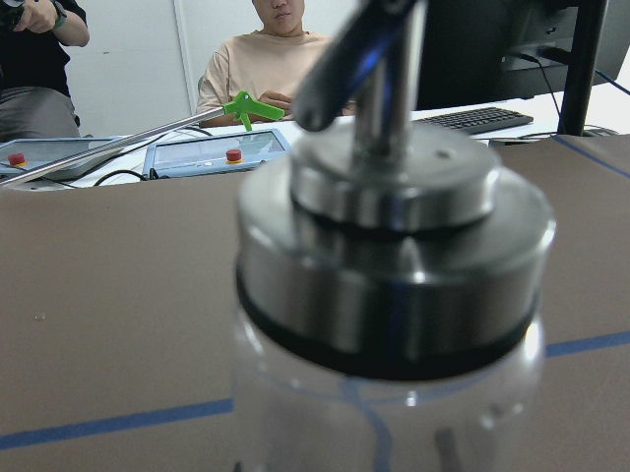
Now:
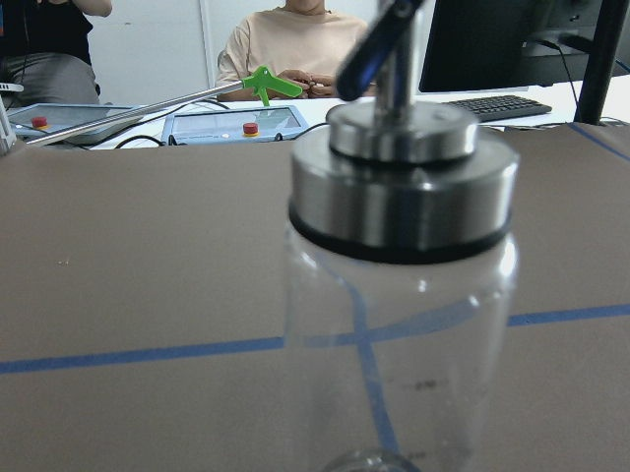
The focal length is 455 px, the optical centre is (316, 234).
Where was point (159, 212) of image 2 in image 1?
[141, 254]
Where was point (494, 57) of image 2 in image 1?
[475, 73]
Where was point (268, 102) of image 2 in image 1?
[250, 127]
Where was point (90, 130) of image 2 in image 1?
[69, 165]
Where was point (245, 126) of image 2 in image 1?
[228, 153]
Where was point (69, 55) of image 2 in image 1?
[46, 88]
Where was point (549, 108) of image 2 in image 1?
[531, 119]
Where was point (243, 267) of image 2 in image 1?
[231, 312]
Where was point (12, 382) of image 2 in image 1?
out of view
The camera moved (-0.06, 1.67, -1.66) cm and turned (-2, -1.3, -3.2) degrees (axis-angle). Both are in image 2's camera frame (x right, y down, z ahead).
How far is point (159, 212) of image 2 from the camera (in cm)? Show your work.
Match in image 1: (141, 254)
Lens distortion: small
Without the rotation = (141, 254) rotated by (2, 1.3, 3.2) degrees = (152, 229)
Disparity in y = 229 - 212 = 17 px
Pixels from centre = 229 - 234 = -5 px
Depth = (focal length · move down - pixels from centre · move ahead) / disparity = (455 · 1.67 - (-5) · (-1.66)) / 17 = (759.85 - 8.3) / 17 = 751.55 / 17 = 44.2 cm
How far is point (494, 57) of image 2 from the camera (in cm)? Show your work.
Match in image 1: (475, 73)
Lens distortion: small
Without the rotation = (475, 73) rotated by (2, 1.3, 3.2) degrees = (498, 63)
Disparity in y = 63 - 57 = 6 px, too small to triangulate
Estimated depth ≈ 74.8 cm
